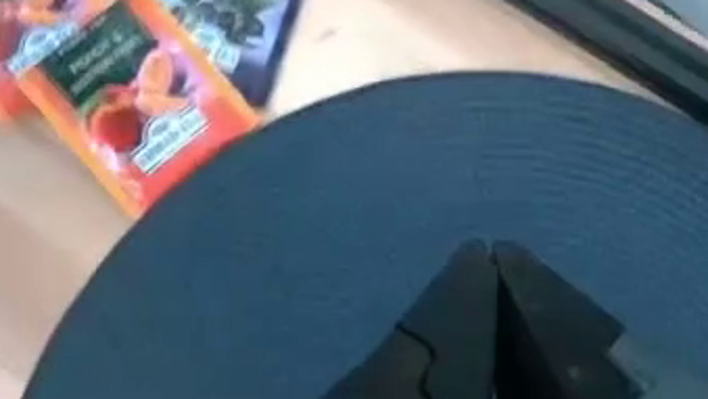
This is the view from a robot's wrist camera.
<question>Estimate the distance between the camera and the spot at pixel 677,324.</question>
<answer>~26.1cm.</answer>
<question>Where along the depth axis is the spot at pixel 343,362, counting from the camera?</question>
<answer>~26.7cm.</answer>
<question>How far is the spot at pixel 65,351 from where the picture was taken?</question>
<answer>~27.4cm.</answer>
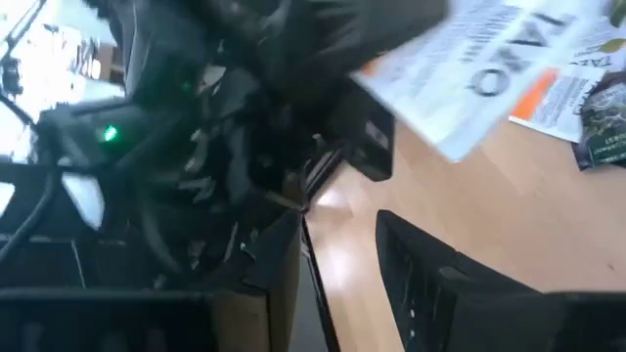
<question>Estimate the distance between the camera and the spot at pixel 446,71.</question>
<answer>~12.7cm.</answer>
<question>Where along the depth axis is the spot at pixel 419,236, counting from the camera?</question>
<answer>~8.2cm.</answer>
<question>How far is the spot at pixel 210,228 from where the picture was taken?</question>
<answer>~17.9cm.</answer>
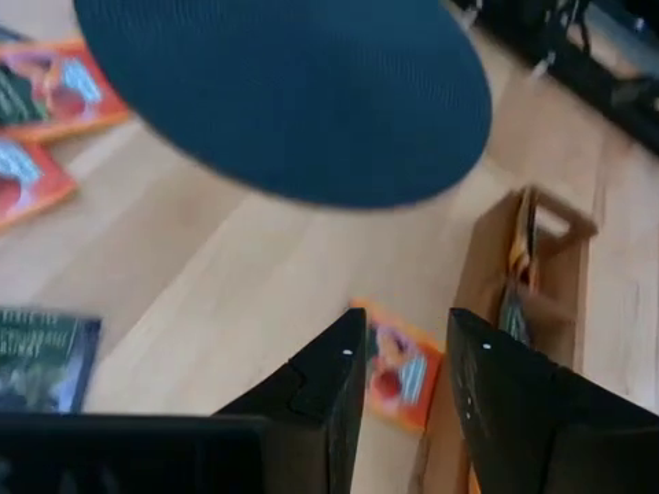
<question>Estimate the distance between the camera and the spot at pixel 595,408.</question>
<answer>~5.8cm.</answer>
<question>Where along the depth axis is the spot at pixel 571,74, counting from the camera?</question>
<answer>~52.4cm.</answer>
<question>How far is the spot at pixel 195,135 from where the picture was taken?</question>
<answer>~31.8cm.</answer>
